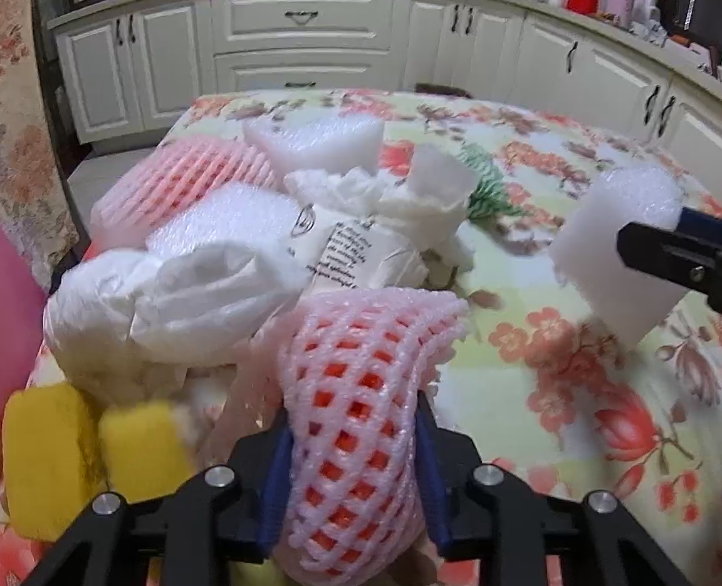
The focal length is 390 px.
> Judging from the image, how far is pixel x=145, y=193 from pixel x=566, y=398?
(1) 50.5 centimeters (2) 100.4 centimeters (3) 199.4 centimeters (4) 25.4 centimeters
4
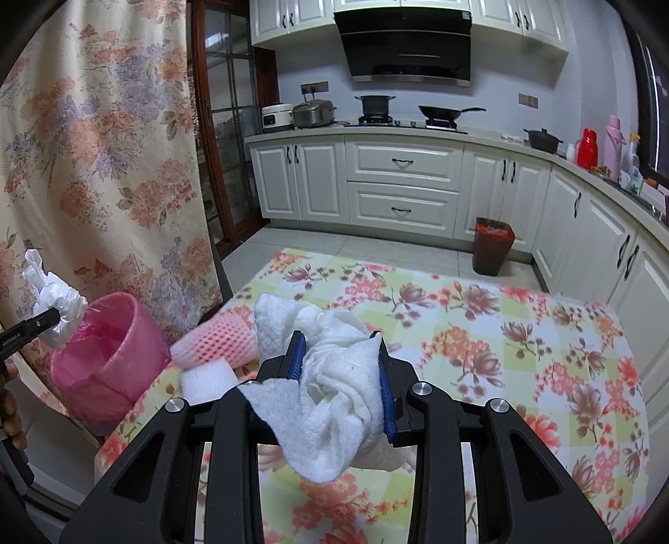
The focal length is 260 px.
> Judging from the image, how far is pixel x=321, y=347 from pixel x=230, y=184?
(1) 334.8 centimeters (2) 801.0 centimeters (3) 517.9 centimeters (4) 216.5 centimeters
4
